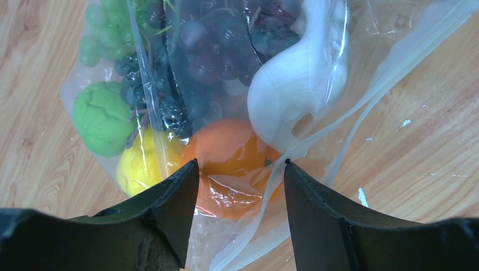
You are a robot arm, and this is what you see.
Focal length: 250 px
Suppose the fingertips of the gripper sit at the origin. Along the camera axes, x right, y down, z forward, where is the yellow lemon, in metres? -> (-0.075, 0.010, 0.026)
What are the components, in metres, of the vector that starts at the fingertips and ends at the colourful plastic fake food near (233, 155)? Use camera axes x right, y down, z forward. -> (-0.005, -0.007, -0.008)
